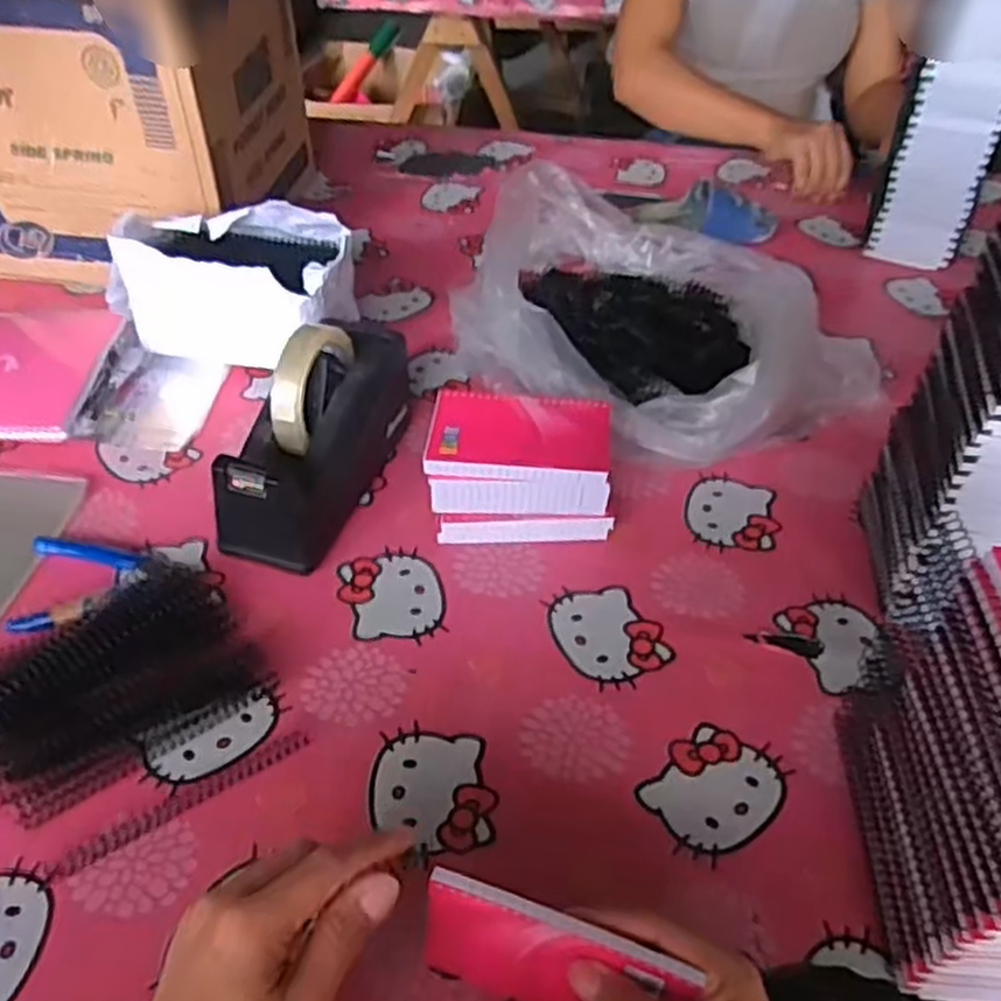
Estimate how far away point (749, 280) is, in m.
0.726
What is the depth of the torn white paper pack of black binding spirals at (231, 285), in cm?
77.6
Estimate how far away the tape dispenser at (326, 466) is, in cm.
64.7
